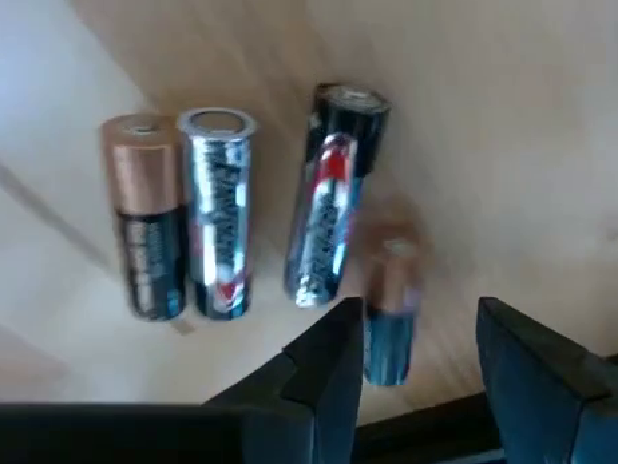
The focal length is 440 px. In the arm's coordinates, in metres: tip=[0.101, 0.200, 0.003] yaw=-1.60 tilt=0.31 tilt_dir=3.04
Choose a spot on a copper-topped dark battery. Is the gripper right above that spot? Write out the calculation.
Copper-topped dark battery: pixel (139, 134)
Going straight down, the gripper lands at: (416, 313)
Error right in the image: about -0.055 m
Error up in the image: about 0.047 m
Image right, in the arm's axes = (cos(yaw), sin(yaw)) = (cos(-1.60), sin(-1.60)) = (-0.029, -1.000)
Image up, in the arm's axes = (-sin(yaw), cos(yaw)) = (1.000, -0.029)
Move = error right * image right + error up * image up = -0.055 * (-0.029, -1.000) + 0.047 * (1.000, -0.029) = (0.049, 0.054) m
New position = tip + move = (0.101, 0.200) + (0.049, 0.054) = (0.150, 0.254) m
Distance to move = sqrt(0.049^2 + 0.054^2) = 0.073 m
Lined up (within 0.02 m)? 0.073 >= 0.02, so no
